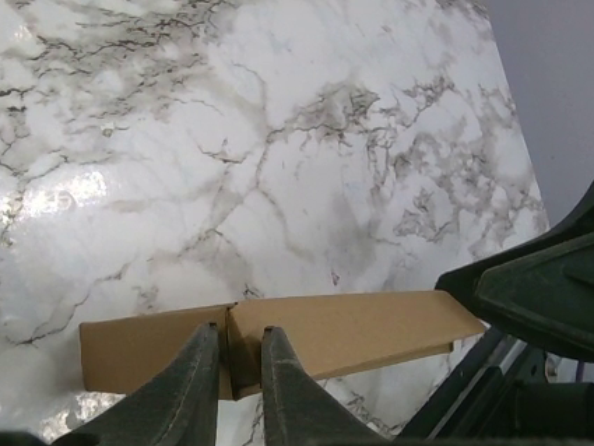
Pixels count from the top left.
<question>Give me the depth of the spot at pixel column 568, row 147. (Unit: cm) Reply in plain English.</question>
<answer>The distance between the lens and the spot at pixel column 568, row 147 is 65.7 cm.</answer>
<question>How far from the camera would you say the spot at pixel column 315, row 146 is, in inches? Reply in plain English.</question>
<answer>The distance between the lens and the spot at pixel column 315, row 146 is 13.2 in.</answer>
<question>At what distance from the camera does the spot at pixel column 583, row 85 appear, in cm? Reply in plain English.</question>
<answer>Measured from the camera, the spot at pixel column 583, row 85 is 63.4 cm away.</answer>
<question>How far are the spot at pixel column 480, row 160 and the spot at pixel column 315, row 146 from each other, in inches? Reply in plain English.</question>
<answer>The straight-line distance between the spot at pixel column 480, row 160 and the spot at pixel column 315, row 146 is 9.8 in.</answer>
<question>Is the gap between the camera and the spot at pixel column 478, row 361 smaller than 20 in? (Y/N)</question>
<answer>Y</answer>
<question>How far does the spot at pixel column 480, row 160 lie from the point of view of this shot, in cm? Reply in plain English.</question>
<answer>In this image, the depth of the spot at pixel column 480, row 160 is roughly 52.8 cm.</answer>
